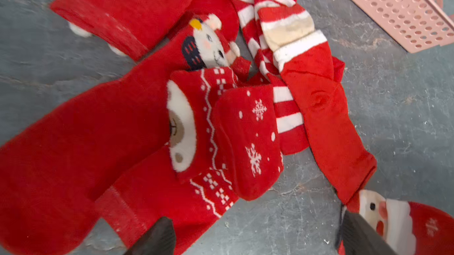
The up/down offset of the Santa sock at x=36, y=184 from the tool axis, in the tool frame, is 0.9 inches down.
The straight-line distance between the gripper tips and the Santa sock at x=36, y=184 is 6.2 inches.
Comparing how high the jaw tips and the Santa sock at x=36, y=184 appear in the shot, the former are lower.
